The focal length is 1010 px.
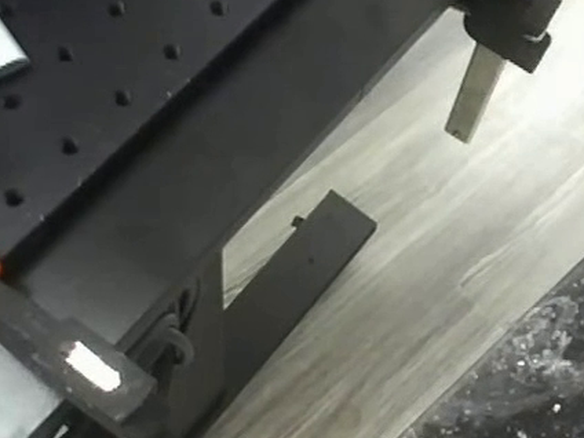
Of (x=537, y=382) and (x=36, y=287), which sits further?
(x=36, y=287)

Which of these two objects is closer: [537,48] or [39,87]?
[39,87]

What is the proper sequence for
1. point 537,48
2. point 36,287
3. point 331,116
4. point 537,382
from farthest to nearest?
1. point 537,48
2. point 331,116
3. point 36,287
4. point 537,382

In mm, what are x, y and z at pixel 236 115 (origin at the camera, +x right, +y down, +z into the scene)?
(-19, -39, 397)

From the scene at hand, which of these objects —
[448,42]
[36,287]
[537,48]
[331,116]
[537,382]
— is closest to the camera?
[537,382]

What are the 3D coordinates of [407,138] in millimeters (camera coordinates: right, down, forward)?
(151, -106, 1340)

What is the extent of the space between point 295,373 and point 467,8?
30.17 inches

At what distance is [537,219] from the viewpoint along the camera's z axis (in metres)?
1.306

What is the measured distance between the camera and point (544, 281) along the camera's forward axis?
4.165 ft

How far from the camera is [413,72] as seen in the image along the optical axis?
4.526ft

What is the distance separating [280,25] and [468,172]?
947 mm

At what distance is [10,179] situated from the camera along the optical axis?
1.225 feet

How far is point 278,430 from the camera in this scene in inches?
46.48

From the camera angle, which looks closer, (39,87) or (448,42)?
(39,87)

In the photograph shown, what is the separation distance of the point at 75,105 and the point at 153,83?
0.028 m

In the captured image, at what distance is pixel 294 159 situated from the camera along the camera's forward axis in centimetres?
39.3

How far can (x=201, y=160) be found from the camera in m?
0.390

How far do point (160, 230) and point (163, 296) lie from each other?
2.4 cm

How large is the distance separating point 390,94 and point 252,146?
99.2 centimetres

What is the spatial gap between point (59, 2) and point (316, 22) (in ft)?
0.302

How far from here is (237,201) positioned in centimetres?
38.6

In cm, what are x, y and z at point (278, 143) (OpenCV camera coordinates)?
(-0.4, -2.8, 39.5)

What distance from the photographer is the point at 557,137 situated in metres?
1.357
